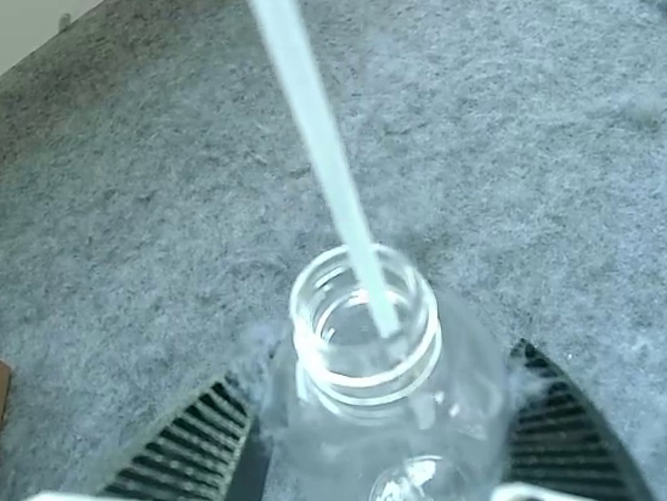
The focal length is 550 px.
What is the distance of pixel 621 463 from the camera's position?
0.282ft

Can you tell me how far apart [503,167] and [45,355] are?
0.239m

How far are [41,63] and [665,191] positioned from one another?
16.01 inches

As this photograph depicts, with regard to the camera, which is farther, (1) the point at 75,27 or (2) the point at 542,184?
(1) the point at 75,27

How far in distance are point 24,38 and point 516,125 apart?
0.364m

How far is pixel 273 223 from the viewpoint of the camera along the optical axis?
0.910 feet

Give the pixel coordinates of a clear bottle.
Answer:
[383, 456]

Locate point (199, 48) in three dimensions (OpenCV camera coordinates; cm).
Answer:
(-9.1, -13.8, 37.4)

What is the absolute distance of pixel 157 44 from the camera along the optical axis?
386 mm

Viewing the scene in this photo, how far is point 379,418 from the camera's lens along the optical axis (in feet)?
0.356

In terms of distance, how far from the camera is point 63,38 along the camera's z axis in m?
0.414

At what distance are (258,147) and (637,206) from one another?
190 mm

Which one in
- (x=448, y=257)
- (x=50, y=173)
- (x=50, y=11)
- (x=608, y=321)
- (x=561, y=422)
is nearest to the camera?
(x=561, y=422)

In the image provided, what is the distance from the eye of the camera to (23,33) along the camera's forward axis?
40.8 centimetres

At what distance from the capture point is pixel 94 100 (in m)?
0.365

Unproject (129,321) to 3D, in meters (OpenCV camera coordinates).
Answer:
(-0.098, 0.034, 0.261)

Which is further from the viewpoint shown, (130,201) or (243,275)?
(130,201)

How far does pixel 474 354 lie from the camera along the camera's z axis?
0.109m
